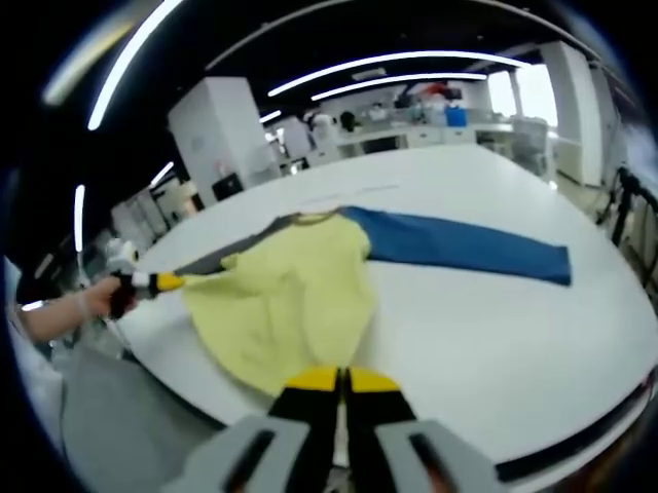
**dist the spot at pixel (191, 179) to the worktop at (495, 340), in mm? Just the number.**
3821

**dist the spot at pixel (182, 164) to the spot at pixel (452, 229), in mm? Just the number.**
3861

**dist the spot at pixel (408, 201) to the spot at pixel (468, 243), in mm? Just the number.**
199

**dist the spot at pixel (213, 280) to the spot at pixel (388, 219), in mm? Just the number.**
319

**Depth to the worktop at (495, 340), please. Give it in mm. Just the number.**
155

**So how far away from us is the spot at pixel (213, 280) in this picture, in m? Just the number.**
0.295

